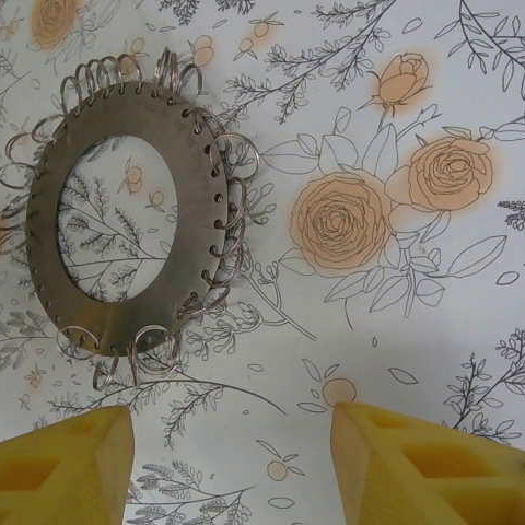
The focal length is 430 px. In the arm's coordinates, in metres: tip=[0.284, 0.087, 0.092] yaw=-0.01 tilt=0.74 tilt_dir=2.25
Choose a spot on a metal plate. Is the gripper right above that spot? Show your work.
Metal plate: pixel (132, 114)
Going straight down, the gripper lands at: (337, 374)
Error right in the image ≈ -0.096 m
Error up in the image ≈ 0.124 m
Image right, in the arm's axes = (cos(yaw), sin(yaw)) = (cos(-0.01), sin(-0.01)) = (1.000, -0.010)
Image up, in the arm's axes = (-sin(yaw), cos(yaw)) = (0.010, 1.000)
Move = error right × image right + error up × image up = -0.096 × (1.000, -0.010) + 0.124 × (0.010, 1.000) = (-0.095, 0.125) m
Target = tip + move = (0.284, 0.087) + (-0.095, 0.125) = (0.189, 0.212) m
Distance to move = √((-0.095)² + 0.125²) = 0.157 m
Lined up (within 0.02 m)? 0.157 ≥ 0.02, so no
